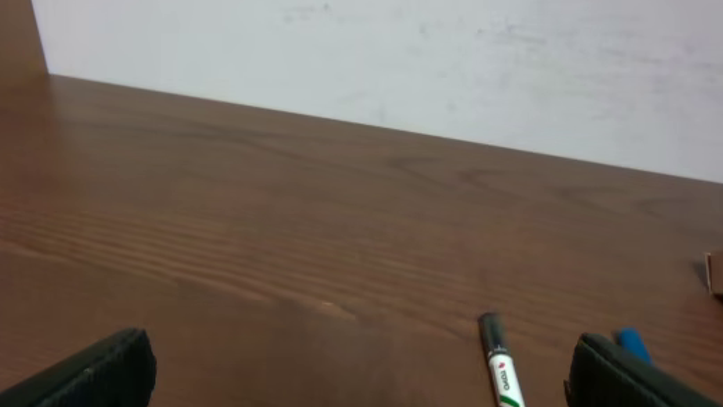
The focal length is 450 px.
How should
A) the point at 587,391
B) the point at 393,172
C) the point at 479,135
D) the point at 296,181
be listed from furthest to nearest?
1. the point at 479,135
2. the point at 393,172
3. the point at 296,181
4. the point at 587,391

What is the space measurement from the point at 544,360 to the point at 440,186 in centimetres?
23.6

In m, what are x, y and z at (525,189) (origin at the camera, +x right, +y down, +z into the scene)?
(0.189, -0.016, 0.522)

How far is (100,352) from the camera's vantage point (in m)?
0.080

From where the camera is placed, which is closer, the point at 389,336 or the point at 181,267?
the point at 389,336

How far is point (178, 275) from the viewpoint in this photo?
13.67 inches

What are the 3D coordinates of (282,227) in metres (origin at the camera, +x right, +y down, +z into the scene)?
(-0.072, 0.021, 0.414)

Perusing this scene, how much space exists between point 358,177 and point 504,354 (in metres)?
0.268

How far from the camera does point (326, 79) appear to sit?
0.618 metres

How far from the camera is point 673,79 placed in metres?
0.536

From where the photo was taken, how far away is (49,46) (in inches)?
26.41

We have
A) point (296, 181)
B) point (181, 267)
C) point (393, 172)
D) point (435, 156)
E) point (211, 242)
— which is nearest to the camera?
point (181, 267)

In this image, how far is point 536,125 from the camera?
1.953 feet

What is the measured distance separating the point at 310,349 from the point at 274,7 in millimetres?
458

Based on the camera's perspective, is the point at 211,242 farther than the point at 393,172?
No

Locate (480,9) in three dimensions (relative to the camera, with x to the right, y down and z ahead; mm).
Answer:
(143, -234, 536)

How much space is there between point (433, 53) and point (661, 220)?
1.073 ft

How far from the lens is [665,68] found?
53.1cm

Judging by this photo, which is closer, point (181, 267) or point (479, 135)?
point (181, 267)

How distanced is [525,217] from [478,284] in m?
0.132

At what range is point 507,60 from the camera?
1.838 feet

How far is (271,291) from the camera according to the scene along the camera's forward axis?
13.49 inches

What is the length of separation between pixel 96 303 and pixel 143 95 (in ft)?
1.408
